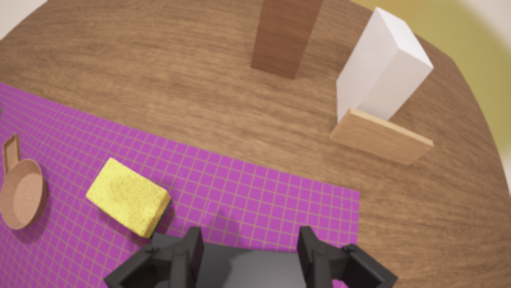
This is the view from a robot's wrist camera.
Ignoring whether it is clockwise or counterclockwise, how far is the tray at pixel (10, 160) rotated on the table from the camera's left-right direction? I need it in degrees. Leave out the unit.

47

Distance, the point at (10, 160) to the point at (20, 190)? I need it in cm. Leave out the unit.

7.6

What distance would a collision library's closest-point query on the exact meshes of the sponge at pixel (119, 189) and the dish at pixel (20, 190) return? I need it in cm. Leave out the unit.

8.2

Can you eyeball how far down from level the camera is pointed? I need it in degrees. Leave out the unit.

58

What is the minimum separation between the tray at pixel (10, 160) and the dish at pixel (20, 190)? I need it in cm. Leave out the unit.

1.0

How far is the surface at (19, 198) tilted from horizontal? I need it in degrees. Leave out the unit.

0

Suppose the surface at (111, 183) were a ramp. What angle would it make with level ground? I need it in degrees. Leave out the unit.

0

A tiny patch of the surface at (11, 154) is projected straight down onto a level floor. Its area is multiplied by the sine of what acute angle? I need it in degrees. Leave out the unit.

89

